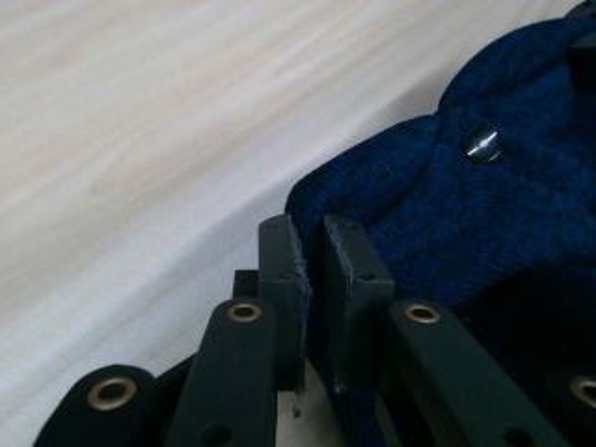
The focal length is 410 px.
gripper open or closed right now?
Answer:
Nearly closed, small gap left
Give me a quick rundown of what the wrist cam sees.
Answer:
A dark-blue piece of fabric with a shiny round snap or button lies on a pale, wood-grained surface. Two black gripper fingers with worn inner faces reach in from the bottom of the frame, right at the edge of the fabric. The lighting is a bit dim and the image is slightly soft.
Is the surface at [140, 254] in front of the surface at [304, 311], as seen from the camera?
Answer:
nope
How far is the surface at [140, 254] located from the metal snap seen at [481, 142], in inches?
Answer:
4.6 in
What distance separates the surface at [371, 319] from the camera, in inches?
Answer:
3.0 in
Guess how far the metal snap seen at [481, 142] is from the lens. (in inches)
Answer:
4.6 in
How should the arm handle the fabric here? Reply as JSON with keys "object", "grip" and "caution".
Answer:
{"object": "dark-blue fabric", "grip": "pinch a fold near the edge with light force", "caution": "lift slowly and avoid snagging the shiny round fastener"}
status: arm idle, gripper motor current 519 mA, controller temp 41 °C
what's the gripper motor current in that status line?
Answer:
519 mA
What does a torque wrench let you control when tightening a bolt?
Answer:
How much torque is applied
